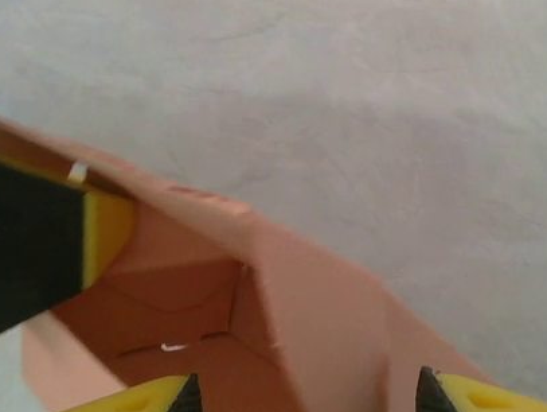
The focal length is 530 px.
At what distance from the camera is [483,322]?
0.804 ft

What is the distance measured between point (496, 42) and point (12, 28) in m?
0.409

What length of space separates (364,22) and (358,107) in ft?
0.248

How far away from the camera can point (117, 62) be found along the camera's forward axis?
0.416m

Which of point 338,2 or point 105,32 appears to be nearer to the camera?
point 338,2

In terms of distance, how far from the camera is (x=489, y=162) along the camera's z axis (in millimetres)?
285

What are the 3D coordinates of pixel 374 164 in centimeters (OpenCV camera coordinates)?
(5.9, -2.4, 30.5)

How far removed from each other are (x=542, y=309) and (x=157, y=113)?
0.890ft

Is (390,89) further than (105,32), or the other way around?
(105,32)

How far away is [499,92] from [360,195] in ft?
0.345

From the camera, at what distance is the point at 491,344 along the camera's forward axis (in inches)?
9.42

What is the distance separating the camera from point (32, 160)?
0.590 feet

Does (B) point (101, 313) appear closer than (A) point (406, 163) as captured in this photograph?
Yes

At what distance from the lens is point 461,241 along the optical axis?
0.267 metres

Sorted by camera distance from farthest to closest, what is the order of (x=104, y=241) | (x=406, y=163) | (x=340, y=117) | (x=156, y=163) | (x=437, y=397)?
1. (x=156, y=163)
2. (x=340, y=117)
3. (x=406, y=163)
4. (x=104, y=241)
5. (x=437, y=397)

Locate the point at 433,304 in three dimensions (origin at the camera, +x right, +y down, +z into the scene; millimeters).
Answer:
(79, 48, 256)

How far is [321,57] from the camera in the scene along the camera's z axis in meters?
0.359

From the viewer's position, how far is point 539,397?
0.731 feet

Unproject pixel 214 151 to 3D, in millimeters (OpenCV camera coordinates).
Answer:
(-38, -35, 343)

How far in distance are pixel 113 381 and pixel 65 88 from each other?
321 millimetres

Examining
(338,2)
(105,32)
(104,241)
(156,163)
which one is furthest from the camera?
(105,32)

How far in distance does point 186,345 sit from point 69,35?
12.75 inches

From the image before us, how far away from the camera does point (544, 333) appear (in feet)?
0.771
